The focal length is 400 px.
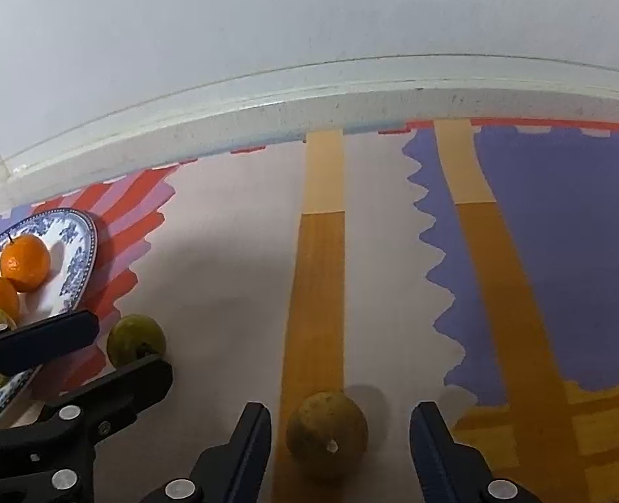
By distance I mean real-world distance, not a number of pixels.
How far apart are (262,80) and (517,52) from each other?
179 mm

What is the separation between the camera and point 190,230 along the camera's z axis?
0.807 ft

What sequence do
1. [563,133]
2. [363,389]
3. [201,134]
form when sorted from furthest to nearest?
1. [201,134]
2. [563,133]
3. [363,389]

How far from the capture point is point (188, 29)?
242 mm

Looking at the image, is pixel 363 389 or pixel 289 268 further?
pixel 289 268

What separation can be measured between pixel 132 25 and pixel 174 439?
0.27m

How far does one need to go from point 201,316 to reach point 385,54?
203 mm

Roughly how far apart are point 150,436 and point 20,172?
1.053 ft

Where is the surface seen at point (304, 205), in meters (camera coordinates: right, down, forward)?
(-0.003, -0.027, 0.239)

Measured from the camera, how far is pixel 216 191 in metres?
0.27

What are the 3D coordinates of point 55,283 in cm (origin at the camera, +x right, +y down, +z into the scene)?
(-17.1, 1.6, 23.2)

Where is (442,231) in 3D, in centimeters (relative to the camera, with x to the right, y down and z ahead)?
(6.9, -1.1, 20.4)

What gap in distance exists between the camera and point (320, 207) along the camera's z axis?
23.6cm

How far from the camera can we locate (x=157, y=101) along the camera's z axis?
28.2 cm

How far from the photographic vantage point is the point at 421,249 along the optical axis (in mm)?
197

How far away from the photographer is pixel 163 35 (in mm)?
244

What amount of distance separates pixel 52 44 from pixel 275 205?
233mm

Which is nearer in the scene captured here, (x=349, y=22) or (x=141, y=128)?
(x=349, y=22)

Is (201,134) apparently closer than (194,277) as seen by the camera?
No

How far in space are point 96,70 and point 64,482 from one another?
0.29 meters

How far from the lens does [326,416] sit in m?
0.12

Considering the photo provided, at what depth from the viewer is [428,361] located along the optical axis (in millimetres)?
150

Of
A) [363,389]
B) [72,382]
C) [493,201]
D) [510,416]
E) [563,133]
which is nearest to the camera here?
[510,416]
